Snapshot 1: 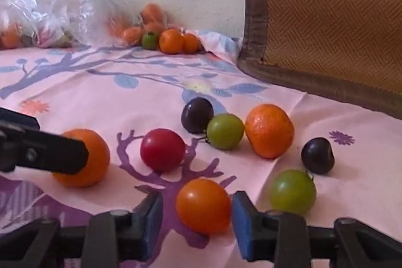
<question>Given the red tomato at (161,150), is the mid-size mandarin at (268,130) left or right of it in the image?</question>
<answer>right</answer>
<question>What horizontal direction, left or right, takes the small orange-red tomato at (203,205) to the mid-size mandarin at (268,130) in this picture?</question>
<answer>right</answer>
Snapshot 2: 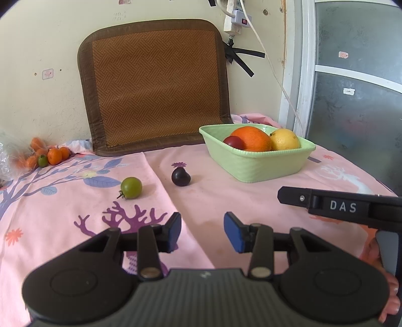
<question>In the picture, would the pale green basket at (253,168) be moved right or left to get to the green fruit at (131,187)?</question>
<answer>left</answer>
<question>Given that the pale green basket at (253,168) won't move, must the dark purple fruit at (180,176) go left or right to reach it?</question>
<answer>right</answer>
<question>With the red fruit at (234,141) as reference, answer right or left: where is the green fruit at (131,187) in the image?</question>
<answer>left</answer>
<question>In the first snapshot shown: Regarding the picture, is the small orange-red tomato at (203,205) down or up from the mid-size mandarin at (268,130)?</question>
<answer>down</answer>
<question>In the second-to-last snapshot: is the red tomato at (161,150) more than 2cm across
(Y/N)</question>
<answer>Y</answer>
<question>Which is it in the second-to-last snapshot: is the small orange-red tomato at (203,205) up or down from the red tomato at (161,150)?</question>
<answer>down</answer>
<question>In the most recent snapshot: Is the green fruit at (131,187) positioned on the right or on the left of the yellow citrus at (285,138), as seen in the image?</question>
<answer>left</answer>
